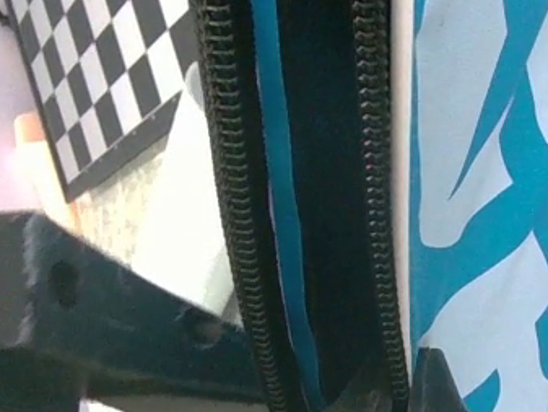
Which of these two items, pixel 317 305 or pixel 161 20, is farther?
pixel 161 20

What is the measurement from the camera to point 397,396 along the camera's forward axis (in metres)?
0.110

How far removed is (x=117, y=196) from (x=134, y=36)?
17.3 cm

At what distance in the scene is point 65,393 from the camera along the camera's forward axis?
0.139 meters

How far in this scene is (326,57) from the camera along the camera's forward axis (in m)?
0.103

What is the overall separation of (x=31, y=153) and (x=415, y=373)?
25.95 inches

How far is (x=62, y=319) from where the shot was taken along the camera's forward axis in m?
0.120

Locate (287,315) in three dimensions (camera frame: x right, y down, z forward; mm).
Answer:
(3, 19, 121)

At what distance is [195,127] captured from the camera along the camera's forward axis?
0.372 metres

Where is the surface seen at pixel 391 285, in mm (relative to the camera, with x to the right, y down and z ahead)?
(19, 13, 111)

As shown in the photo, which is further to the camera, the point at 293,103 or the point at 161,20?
the point at 161,20

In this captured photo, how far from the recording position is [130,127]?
21.39 inches

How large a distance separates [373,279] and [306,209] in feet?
0.051

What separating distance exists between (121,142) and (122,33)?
0.082 meters

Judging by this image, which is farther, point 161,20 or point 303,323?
point 161,20

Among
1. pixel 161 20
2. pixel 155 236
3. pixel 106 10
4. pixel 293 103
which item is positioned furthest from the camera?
pixel 106 10

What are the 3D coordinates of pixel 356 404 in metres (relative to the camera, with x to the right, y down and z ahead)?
(0.012, 0.030, 0.103)

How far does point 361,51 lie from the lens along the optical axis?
0.318 ft

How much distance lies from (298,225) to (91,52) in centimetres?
48.7

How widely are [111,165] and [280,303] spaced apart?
487mm

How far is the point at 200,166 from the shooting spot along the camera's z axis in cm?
38.3

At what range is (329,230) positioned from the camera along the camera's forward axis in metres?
0.115

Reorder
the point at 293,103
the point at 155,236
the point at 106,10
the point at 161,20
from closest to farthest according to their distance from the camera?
the point at 293,103 → the point at 155,236 → the point at 161,20 → the point at 106,10
